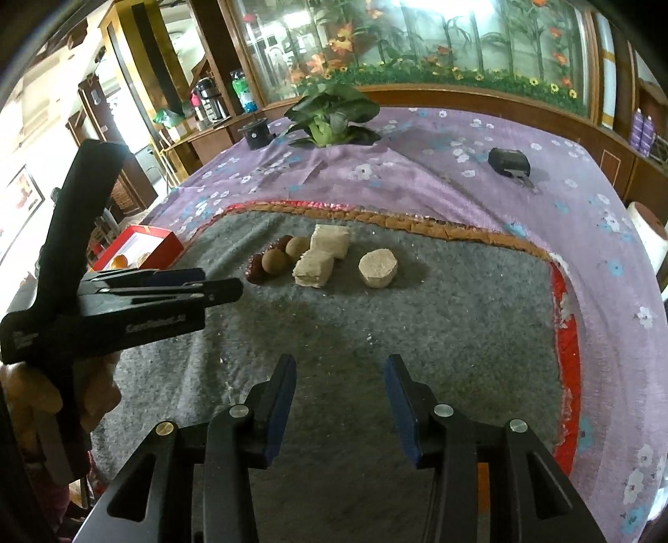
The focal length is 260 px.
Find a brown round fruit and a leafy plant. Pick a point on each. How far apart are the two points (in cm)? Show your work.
Brown round fruit: pixel (297, 246), depth ≈ 20.3 cm
Leafy plant: pixel (325, 110), depth ≈ 32.8 cm
Offset across the image ≈ 25.3 cm
Depth offset = 32.8 − 20.3 = 12.5 cm
Distance = √(offset across the image² + depth offset²) = √(25.3² + 12.5²) = 28.2 cm
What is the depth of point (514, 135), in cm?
32.7
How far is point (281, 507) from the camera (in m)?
0.107
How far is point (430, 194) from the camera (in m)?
0.239
